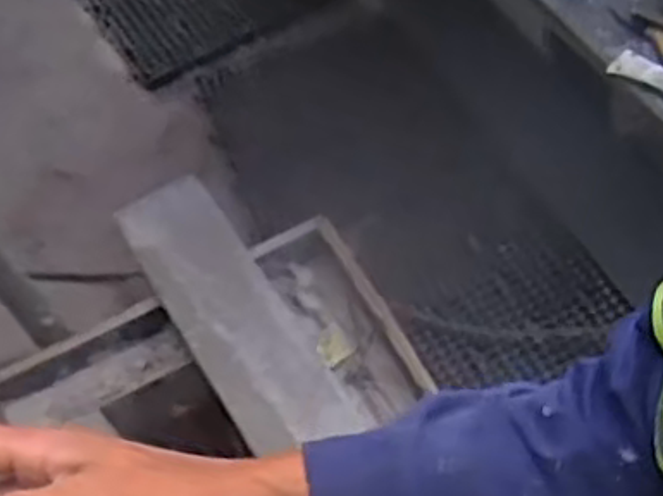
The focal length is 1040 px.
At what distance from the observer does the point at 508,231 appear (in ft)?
6.275

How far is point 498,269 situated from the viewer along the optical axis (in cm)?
186.5

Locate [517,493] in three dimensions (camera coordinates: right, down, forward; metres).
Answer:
(0.090, 0.119, 0.494)

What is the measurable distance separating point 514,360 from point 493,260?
21.4 cm

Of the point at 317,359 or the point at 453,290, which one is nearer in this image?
the point at 317,359

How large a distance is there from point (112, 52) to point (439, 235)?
0.876 meters

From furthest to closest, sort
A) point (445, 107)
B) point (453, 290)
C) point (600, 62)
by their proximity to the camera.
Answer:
point (445, 107), point (453, 290), point (600, 62)

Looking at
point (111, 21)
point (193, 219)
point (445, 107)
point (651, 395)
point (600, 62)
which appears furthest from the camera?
point (111, 21)

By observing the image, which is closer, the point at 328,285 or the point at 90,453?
the point at 90,453

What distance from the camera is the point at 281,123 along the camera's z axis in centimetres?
218.4

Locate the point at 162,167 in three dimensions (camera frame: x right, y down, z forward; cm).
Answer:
(-33.5, -16.0, 220.0)

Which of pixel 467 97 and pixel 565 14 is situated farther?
pixel 467 97

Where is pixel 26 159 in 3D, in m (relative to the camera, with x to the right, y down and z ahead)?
(-0.606, -0.176, 2.233)

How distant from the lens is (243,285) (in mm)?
1496

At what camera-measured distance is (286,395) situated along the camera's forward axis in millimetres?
1355

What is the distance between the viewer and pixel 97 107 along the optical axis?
91.19 inches

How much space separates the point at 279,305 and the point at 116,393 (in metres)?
0.250

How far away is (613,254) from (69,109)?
1.207m

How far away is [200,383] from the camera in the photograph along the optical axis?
1449mm

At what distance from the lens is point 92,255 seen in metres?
1.977

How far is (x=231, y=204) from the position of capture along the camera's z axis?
6.988 feet

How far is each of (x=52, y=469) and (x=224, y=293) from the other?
38.44 inches

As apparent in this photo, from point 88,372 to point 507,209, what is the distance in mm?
823
